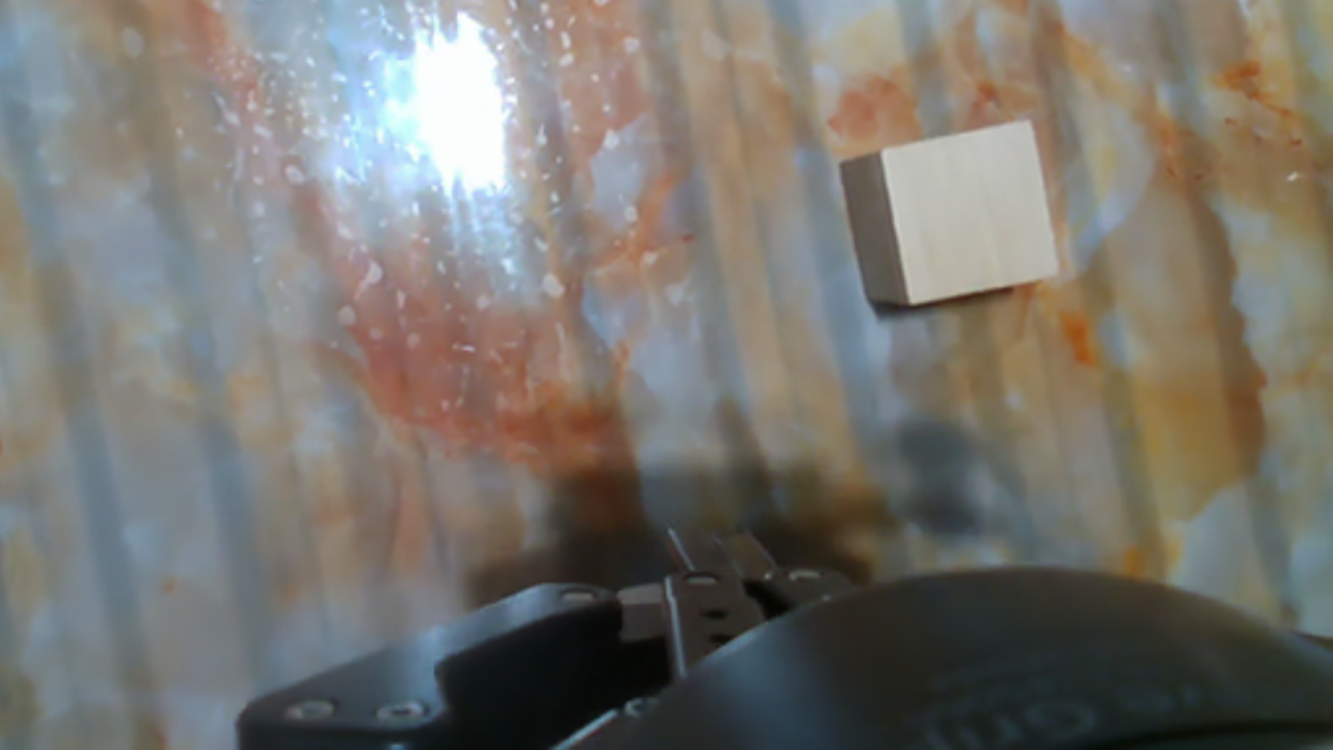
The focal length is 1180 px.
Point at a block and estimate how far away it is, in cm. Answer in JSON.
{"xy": [947, 197], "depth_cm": 37.5}
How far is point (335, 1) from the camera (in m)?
0.419
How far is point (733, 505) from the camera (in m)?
0.424
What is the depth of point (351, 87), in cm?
41.9
